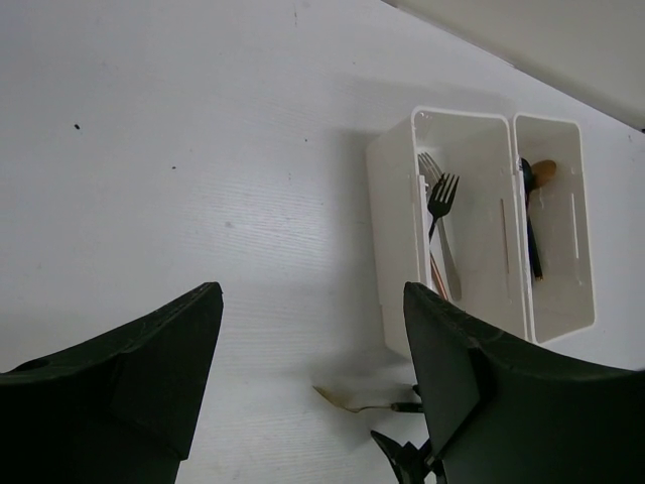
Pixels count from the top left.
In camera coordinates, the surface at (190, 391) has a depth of 0.12 m.
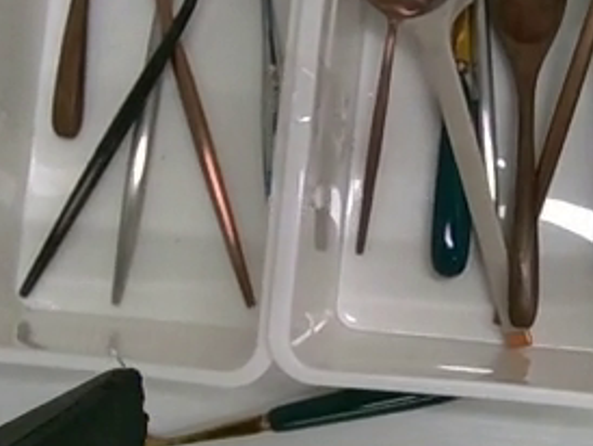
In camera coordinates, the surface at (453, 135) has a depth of 0.33 m.
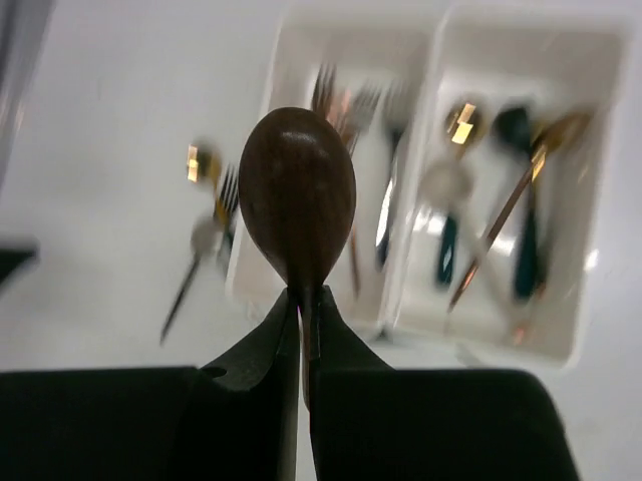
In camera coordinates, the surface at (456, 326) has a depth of 0.38 m.
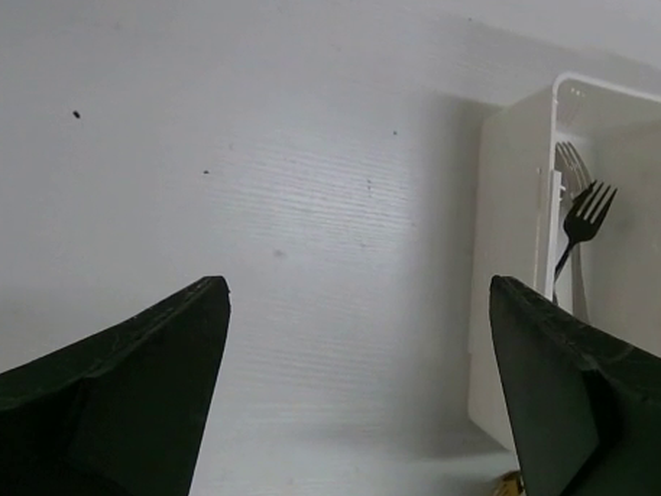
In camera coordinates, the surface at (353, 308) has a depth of 0.40 m.
